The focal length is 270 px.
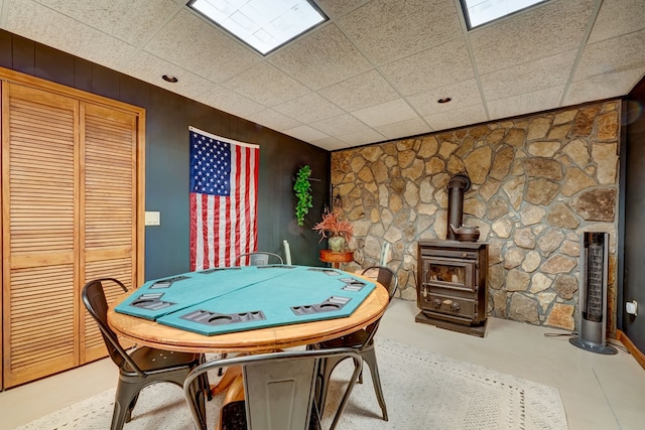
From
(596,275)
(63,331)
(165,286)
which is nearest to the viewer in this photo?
(165,286)

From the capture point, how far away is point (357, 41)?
1.87 metres

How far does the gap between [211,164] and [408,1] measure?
243 cm

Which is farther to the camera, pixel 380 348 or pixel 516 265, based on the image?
pixel 516 265

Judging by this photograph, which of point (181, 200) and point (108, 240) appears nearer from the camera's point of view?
point (108, 240)

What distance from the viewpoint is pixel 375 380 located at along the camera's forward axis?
5.34 feet

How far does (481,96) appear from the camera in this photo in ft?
8.82

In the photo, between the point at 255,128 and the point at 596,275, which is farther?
the point at 255,128

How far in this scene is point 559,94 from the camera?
2619 millimetres

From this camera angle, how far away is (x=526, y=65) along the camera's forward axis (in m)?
2.13

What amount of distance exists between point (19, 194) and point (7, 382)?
1.29 meters

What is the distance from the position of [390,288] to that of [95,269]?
238cm

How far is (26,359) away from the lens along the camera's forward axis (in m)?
1.96

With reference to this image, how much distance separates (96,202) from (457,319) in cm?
362

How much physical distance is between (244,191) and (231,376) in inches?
83.7

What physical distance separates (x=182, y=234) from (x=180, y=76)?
1504 mm

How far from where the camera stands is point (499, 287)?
3307 millimetres

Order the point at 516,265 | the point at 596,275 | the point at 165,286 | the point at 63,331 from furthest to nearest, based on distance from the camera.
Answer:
the point at 516,265, the point at 596,275, the point at 63,331, the point at 165,286

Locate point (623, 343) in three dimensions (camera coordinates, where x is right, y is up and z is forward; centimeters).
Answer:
(280, -120, 255)

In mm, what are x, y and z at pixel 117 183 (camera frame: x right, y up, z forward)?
(-1790, 273, 2389)

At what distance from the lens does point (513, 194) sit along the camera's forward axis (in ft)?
10.7

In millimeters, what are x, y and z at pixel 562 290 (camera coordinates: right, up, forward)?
(2605, -819, 2967)

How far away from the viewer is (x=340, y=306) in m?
1.31
